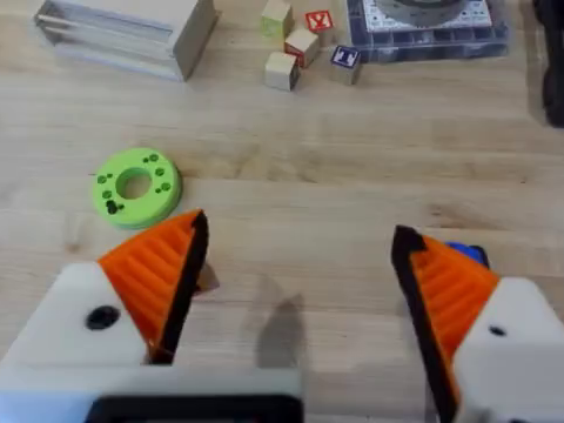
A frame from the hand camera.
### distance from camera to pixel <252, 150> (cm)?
~48.1 cm

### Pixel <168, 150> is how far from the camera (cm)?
~48.6 cm

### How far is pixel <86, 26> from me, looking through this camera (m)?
~0.514 m

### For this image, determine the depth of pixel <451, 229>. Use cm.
~43.6 cm

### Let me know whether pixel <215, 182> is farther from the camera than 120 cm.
No

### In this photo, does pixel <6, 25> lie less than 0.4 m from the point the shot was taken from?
No

